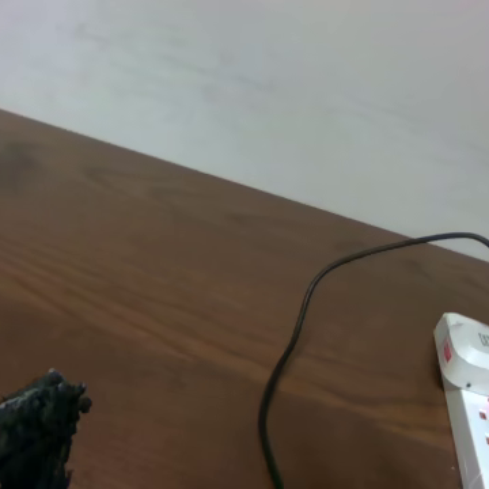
<question>How far forward until the jaws are level with the white adapter at column 478, row 361?
[A] 10.1 centimetres
[B] 18.2 centimetres</question>
<answer>[B] 18.2 centimetres</answer>
<question>lateral offset of the white adapter at column 478, row 361 from the gripper fingers?
[A] right by 14.2 centimetres
[B] left by 14.2 centimetres</question>
<answer>[A] right by 14.2 centimetres</answer>
